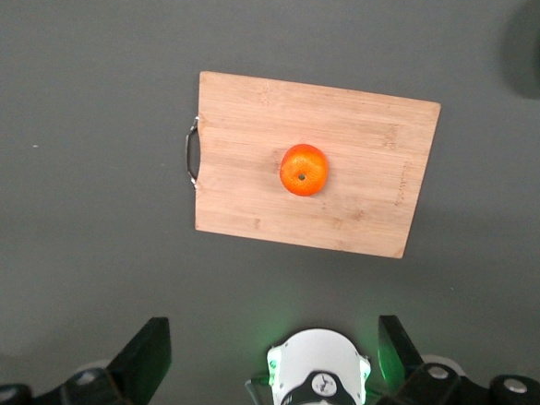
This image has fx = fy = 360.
If a crop mistakenly cut the part of the board at (x=369, y=136) out of the photo, which half was kept, left or right?
Answer:
Left.
Which half of the picture (left or right) would you mask so that the part of the board at (x=369, y=136) disappears?
Answer:
Right.
